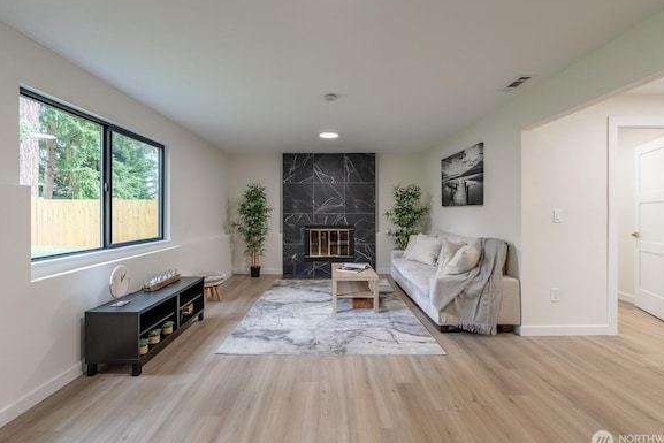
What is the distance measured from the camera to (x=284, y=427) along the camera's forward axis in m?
1.86

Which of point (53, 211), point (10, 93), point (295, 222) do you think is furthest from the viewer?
point (295, 222)

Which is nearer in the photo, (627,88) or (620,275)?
(627,88)

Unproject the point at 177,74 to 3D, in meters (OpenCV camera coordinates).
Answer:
(-1.26, -1.20, 2.56)

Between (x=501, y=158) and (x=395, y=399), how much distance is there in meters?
2.75

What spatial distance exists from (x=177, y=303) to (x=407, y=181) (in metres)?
4.78

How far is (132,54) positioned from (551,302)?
4.23 m

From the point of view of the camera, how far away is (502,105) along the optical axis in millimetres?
3434

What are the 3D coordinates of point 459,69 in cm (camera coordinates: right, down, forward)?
(101, -121, 251)

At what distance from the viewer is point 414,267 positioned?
4.57 m

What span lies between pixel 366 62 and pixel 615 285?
10.6 feet

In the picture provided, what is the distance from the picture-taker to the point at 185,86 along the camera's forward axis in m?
2.83

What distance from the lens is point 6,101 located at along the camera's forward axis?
75.4 inches

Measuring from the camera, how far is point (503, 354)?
2.81 m

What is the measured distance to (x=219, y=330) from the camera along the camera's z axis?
10.9 ft

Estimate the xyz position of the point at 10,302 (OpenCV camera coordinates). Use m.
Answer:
(-1.91, 0.48, 1.90)

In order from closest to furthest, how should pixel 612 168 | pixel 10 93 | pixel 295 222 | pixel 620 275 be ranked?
pixel 10 93 < pixel 612 168 < pixel 620 275 < pixel 295 222

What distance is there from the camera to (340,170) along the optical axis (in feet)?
20.6

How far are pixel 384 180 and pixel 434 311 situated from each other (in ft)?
11.6

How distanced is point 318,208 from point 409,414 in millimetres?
4630

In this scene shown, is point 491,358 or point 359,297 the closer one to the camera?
point 491,358

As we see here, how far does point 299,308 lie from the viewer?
13.4 ft

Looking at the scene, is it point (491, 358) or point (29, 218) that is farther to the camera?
point (491, 358)
